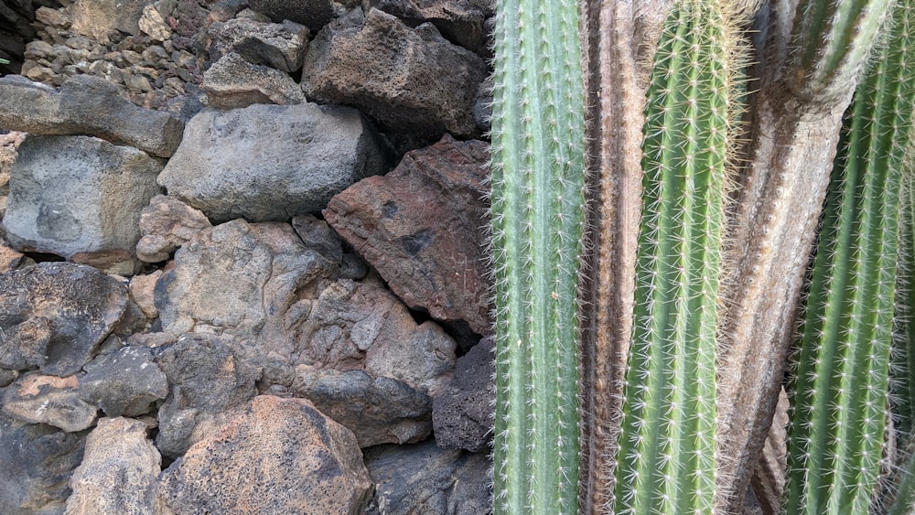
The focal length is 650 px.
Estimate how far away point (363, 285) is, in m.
0.994
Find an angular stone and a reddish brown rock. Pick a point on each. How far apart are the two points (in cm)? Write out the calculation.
Angular stone: at (272, 160), depth ~ 99.2 cm
Reddish brown rock: at (425, 230), depth ~ 94.9 cm
Difference in the image plane ~ 25.8 cm
Depth difference = 99.2 - 94.9 = 4.3 cm
Straight-line distance = sqrt(difference in the image plane**2 + depth difference**2) = sqrt(25.8**2 + 4.3**2) = 26.2 cm
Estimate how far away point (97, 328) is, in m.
0.892
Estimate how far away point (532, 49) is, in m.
0.776
